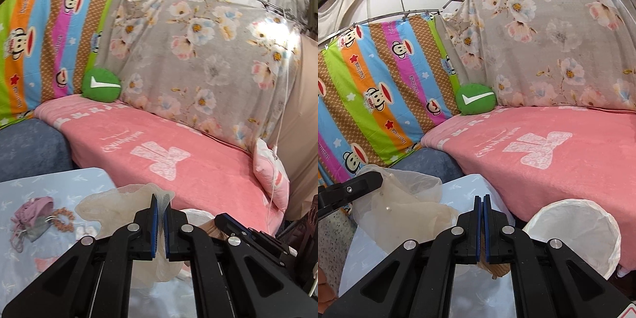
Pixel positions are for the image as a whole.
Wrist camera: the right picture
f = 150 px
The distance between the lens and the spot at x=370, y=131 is 0.83 m.
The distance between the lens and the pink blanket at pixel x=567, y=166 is 0.40 m.
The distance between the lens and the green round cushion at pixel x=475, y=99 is 1.23 m.
